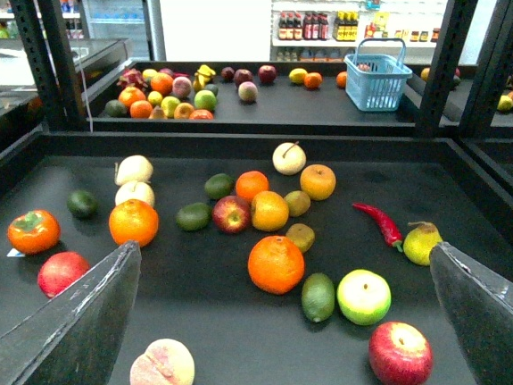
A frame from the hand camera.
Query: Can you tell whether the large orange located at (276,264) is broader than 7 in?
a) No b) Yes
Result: a) No
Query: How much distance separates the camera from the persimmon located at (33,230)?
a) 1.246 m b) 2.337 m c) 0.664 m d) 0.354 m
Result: c) 0.664 m
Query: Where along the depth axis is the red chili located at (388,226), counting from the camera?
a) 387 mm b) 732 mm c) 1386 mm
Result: b) 732 mm
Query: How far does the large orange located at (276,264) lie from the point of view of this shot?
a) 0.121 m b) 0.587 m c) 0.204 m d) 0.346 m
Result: b) 0.587 m
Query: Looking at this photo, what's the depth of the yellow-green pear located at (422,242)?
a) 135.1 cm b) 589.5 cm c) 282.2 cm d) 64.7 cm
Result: d) 64.7 cm
